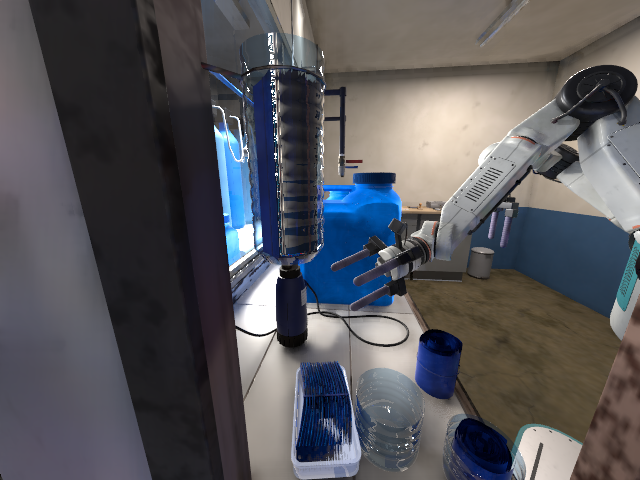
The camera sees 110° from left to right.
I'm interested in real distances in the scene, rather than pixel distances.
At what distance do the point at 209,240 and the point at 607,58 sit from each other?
3874 mm

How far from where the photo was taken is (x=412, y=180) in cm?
314.4

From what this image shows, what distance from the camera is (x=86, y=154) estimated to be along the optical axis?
0.395ft

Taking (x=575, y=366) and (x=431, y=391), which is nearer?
(x=431, y=391)

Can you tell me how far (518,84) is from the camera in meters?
2.750

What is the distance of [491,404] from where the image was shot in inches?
50.81

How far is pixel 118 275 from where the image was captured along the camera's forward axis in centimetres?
13.7

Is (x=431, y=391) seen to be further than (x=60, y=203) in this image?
Yes

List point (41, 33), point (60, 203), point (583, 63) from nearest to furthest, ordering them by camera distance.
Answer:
1. point (41, 33)
2. point (60, 203)
3. point (583, 63)

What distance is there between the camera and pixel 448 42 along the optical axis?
7.555 feet

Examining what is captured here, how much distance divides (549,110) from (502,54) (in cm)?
314.6

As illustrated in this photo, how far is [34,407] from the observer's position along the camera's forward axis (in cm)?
20.0

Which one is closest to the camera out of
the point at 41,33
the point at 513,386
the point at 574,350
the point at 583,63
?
the point at 41,33

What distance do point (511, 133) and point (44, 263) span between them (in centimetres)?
72.8

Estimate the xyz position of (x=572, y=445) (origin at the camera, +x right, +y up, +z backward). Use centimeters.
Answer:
(95.5, -77.7, -85.8)

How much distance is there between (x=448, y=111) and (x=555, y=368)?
112.43 inches

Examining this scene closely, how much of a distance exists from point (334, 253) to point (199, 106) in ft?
1.794

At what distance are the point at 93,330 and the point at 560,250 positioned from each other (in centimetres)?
378.5

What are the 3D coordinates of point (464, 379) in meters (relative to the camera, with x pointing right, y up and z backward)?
(0.926, -0.894, -1.454)

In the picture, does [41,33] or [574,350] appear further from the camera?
[574,350]

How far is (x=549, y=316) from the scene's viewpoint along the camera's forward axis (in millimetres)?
2134

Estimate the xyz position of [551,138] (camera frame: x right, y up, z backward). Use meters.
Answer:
(0.461, 0.202, -0.452)

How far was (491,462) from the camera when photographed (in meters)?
0.259
